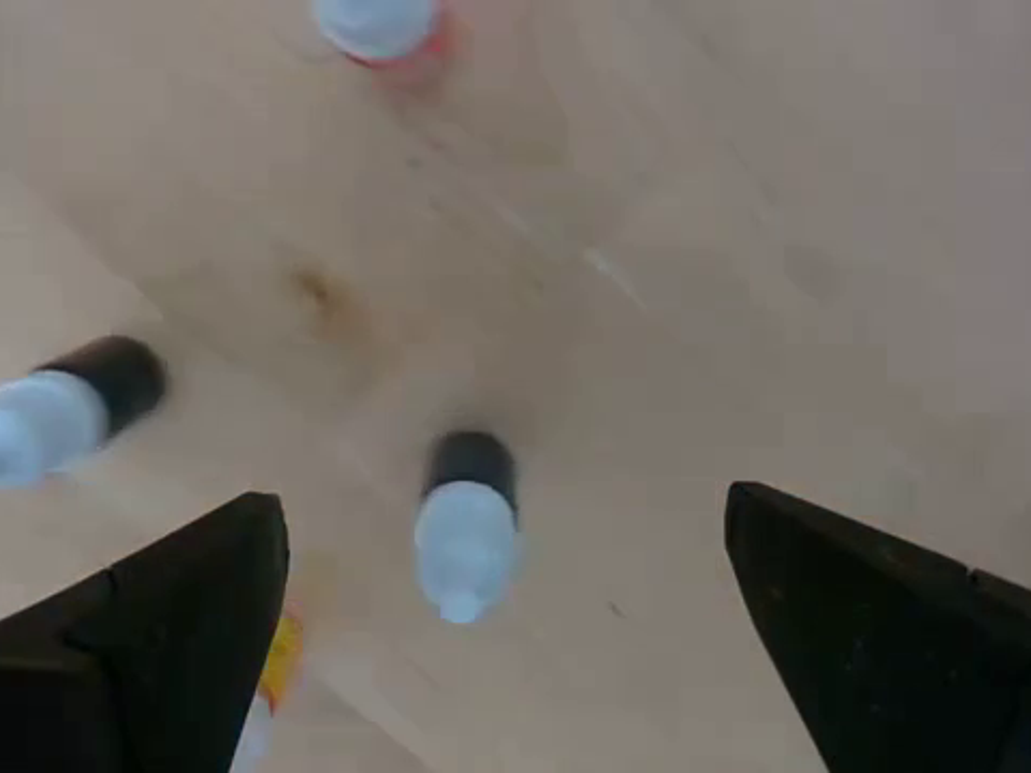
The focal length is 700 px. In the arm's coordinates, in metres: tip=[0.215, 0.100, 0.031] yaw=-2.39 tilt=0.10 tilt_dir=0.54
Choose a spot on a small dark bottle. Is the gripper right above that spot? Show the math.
Small dark bottle: pixel (469, 516)
Where the gripper would land: (510, 417)
Gap right in the image: about -0.007 m
Gap up in the image: about -0.009 m
Image right, in the arm's axes = (cos(yaw), sin(yaw)) = (cos(-2.39), sin(-2.39)) = (-0.731, -0.683)
Image up, in the arm's axes = (-sin(yaw), cos(yaw)) = (0.683, -0.731)
Move = gap right * image right + gap up * image up = -0.007 * (-0.731, -0.683) + (-0.009) * (0.683, -0.731) = (-0.001, 0.011) m
Goal = tip + move = (0.215, 0.100) + (-0.001, 0.011) = (0.214, 0.111) m
Distance to move = sqrt((-0.001)^2 + 0.011^2) = 0.011 m
Lined up (within 0.02 m)? 0.011 < 0.02, so yes
